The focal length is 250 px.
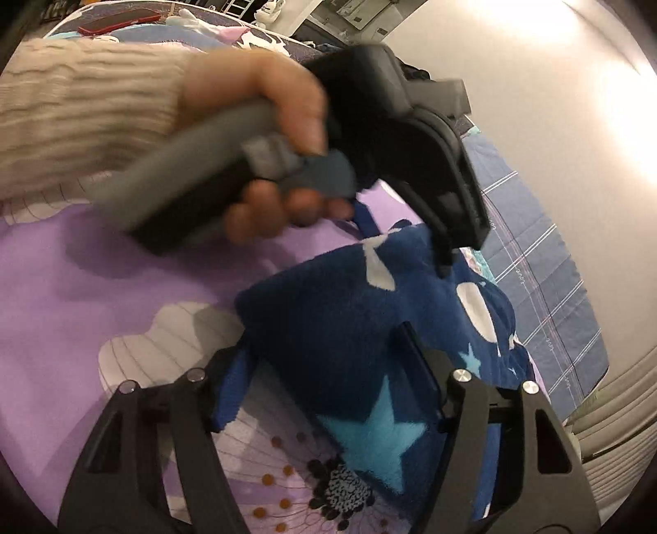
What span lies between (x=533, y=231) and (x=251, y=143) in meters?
1.146

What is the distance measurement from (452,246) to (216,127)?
139 mm

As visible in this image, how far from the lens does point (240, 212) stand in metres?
0.112

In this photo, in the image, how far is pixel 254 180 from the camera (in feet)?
0.354

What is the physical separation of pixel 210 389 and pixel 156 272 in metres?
0.076

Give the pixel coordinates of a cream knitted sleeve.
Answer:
(82, 107)

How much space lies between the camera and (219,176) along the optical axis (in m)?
0.098

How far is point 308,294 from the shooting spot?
0.113m

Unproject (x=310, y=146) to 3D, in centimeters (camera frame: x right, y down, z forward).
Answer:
(-0.8, -5.1, 10.3)

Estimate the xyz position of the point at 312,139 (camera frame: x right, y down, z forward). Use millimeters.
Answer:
(-7, -54, 101)

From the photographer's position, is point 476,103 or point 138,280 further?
point 476,103

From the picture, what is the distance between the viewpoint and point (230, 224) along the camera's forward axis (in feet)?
0.374

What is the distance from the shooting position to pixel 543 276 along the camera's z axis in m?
0.765

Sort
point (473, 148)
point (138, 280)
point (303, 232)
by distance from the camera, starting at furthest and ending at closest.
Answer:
point (473, 148) > point (303, 232) > point (138, 280)

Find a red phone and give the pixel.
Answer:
[118, 22]

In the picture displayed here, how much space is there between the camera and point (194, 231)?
110 millimetres

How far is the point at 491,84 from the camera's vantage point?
0.916 metres

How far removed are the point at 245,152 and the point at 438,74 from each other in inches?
63.66

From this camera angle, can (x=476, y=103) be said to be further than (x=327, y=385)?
Yes
